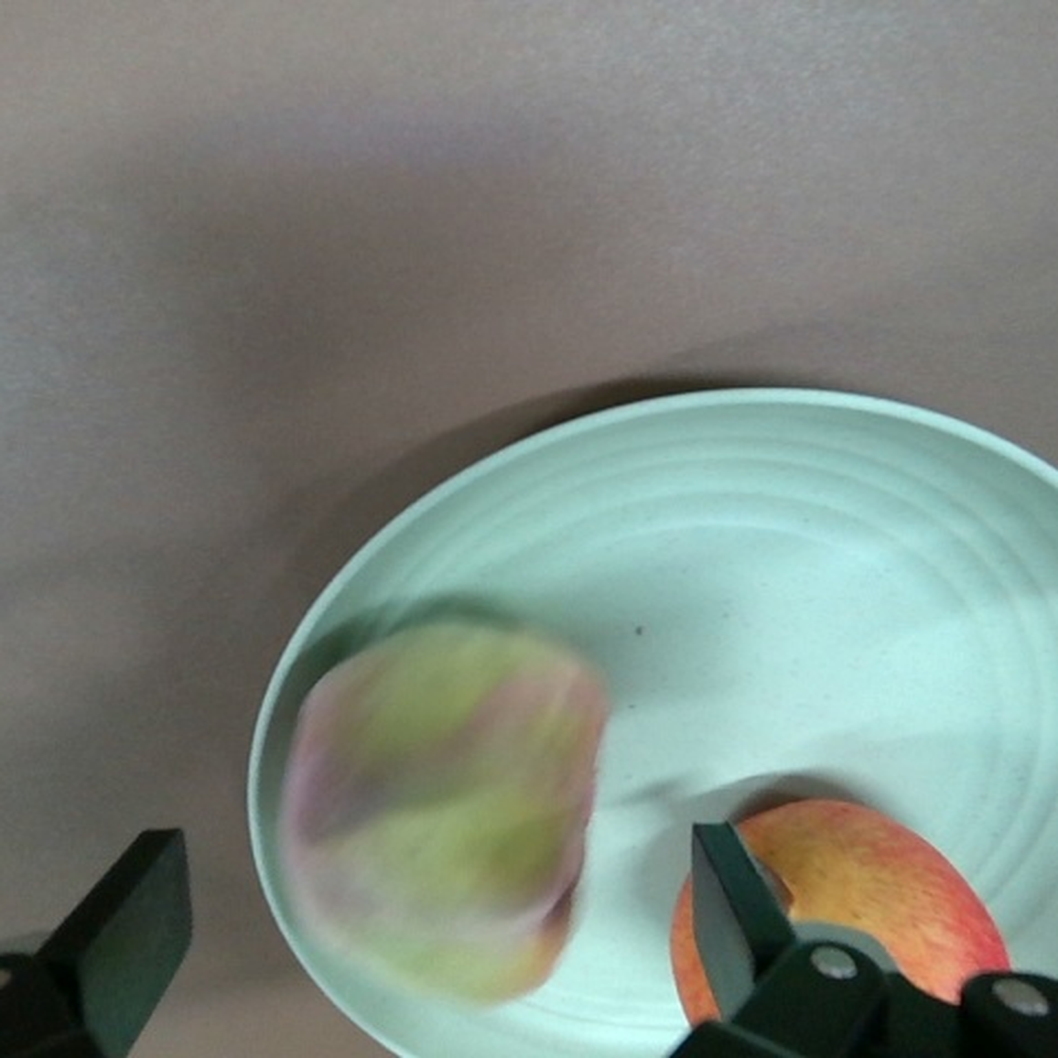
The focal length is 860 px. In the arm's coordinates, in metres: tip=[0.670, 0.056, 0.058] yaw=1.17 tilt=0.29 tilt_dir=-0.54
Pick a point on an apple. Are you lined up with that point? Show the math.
Apple: at (444, 750)
Where the gripper would land: (440, 843)
Gap right in the image ≈ 0.001 m
Gap up in the image ≈ 0.019 m
Image right, in the arm's axes = (cos(yaw), sin(yaw)) = (cos(1.17), sin(1.17)) = (0.390, 0.921)
Image up, in the arm's axes = (-sin(yaw), cos(yaw)) = (-0.921, 0.390)
Move = gap right * image right + gap up * image up = 0.001 * (0.390, 0.921) + 0.019 * (-0.921, 0.390) = (-0.017, 0.008) m
Goal = tip + move = (0.670, 0.056) + (-0.017, 0.008) = (0.653, 0.064) m
Distance to move = sqrt((-0.017)^2 + 0.008^2) = 0.019 m
Lined up (within 0.02 m)? 0.019 < 0.02, so yes
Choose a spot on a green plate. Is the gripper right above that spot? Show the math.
Green plate: at (832, 594)
Where the gripper would land: (440, 843)
Gap right in the image ≈ 0.088 m
Gap up in the image ≈ 0.028 m
Image right, in the arm's axes = (cos(yaw), sin(yaw)) = (cos(1.17), sin(1.17)) = (0.390, 0.921)
Image up, in the arm's axes = (-sin(yaw), cos(yaw)) = (-0.921, 0.390)
Move = gap right * image right + gap up * image up = 0.088 * (0.390, 0.921) + 0.028 * (-0.921, 0.390) = (0.009, 0.092) m
Goal = tip + move = (0.670, 0.056) + (0.009, 0.092) = (0.679, 0.148) m
Distance to move = sqrt(0.009^2 + 0.092^2) = 0.092 m
Lined up (within 0.02 m)? 0.092 >= 0.02, so no
